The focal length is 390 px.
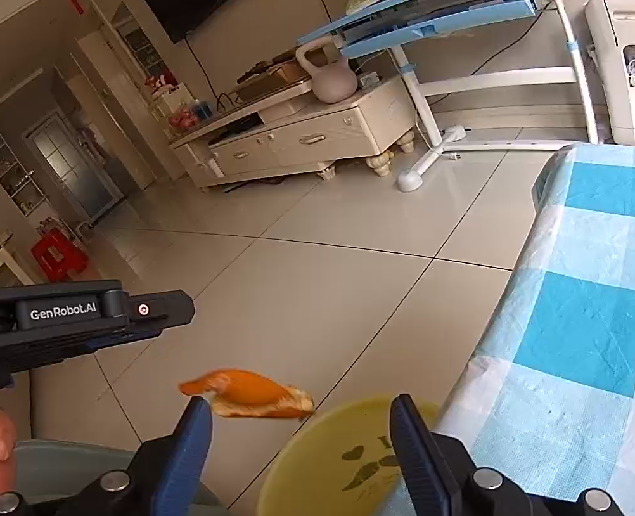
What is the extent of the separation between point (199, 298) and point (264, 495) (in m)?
1.091

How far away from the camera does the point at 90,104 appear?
386.8cm

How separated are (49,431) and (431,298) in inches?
56.04

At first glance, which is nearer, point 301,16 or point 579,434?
point 579,434

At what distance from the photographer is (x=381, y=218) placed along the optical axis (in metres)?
1.187

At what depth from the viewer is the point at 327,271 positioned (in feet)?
3.574

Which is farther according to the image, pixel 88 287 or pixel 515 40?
pixel 515 40

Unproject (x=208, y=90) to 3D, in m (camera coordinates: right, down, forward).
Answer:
(-0.715, -1.151, 2.408)

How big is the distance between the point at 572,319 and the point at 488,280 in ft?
2.237

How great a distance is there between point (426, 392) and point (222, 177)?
189.2cm

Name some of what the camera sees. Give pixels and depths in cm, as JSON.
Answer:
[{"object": "round yellow plastic bin", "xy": [333, 492], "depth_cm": 41.0}]

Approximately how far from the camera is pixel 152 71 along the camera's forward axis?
264.5 centimetres

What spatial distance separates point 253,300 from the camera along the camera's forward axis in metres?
1.164

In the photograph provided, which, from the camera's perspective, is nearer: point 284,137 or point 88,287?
point 88,287

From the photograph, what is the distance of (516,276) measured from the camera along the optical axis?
0.589 feet

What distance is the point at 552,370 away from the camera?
13.1cm

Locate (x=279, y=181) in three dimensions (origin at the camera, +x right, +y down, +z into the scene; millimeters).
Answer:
(-190, -389, 1947)

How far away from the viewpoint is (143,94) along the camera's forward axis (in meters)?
3.478
